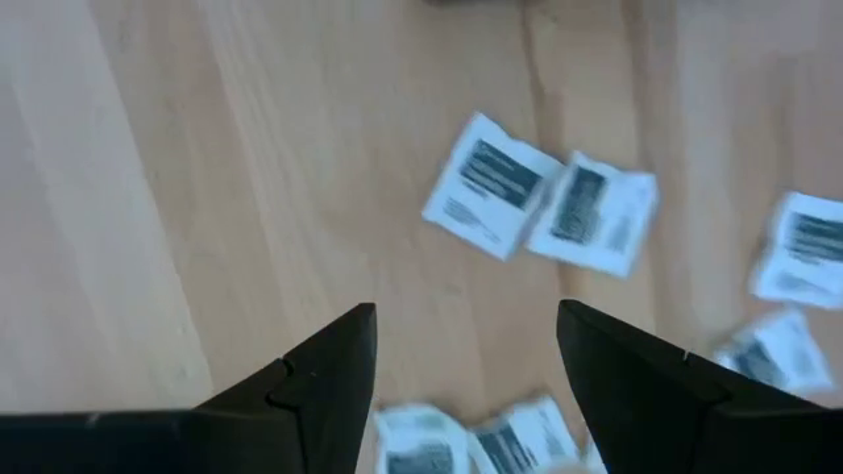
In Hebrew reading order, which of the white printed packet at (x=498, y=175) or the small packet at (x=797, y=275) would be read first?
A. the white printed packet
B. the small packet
B.
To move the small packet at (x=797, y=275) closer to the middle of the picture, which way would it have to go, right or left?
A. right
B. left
B.
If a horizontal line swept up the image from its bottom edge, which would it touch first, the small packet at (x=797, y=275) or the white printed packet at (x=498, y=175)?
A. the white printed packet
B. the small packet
B.
